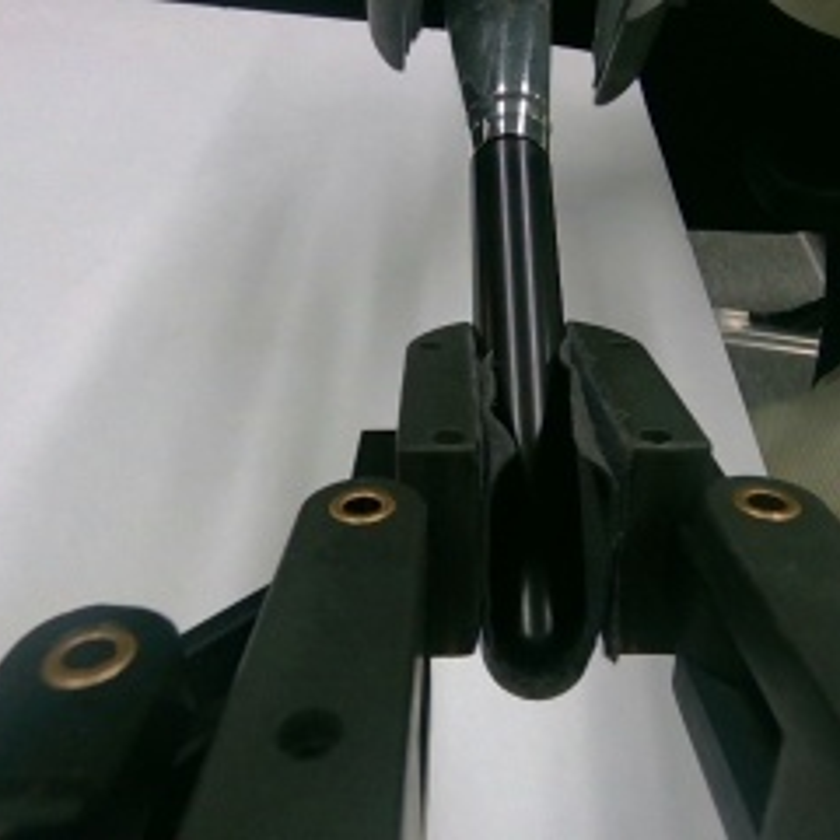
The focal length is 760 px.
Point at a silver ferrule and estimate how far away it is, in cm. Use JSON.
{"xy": [498, 113], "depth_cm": 14.0}
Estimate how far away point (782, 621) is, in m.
0.061
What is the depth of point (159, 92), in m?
0.366
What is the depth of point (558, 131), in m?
0.385
